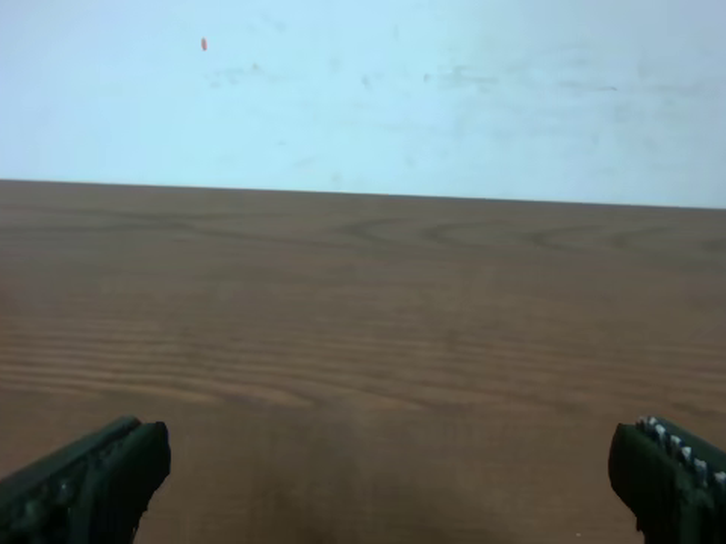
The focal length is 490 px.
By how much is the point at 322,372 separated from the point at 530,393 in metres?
0.144

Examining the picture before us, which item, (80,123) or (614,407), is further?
(80,123)

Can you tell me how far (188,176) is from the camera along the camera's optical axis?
0.618m

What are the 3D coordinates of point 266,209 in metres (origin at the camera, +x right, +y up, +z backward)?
(-0.109, 0.072, -0.572)

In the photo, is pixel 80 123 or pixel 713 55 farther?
pixel 80 123

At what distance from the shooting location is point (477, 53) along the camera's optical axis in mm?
520

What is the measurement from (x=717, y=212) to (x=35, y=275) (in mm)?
752

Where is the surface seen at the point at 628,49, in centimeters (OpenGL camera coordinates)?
(28.4, 23.9, -50.5)

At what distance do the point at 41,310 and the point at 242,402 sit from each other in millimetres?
205

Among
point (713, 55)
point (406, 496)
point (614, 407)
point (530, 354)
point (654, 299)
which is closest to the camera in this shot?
point (406, 496)

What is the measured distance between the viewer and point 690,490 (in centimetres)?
6.8

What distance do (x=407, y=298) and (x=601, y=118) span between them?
1.081 feet

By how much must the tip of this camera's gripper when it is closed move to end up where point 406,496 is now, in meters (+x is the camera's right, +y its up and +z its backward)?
(0.019, -0.088, -0.170)

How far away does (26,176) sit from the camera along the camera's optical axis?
0.635 metres

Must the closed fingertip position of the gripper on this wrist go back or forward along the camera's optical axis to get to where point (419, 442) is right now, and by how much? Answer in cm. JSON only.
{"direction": "forward", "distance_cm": 20.0}

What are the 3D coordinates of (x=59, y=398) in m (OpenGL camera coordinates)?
(-0.195, -0.082, -0.327)

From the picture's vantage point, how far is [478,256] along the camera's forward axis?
48.5 cm

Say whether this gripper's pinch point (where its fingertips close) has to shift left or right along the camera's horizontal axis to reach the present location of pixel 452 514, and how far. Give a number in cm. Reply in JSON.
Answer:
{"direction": "right", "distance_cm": 4.3}

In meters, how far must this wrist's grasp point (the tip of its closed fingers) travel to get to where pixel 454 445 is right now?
0.216

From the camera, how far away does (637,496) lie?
0.271 feet

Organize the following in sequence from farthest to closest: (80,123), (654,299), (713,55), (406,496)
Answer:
1. (80,123)
2. (713,55)
3. (654,299)
4. (406,496)

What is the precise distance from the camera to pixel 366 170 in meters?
0.596

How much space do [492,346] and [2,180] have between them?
2.073 ft

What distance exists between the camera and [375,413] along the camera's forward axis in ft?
1.034

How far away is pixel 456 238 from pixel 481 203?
99mm

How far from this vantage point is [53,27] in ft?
1.786

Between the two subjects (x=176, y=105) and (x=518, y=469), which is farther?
(x=176, y=105)
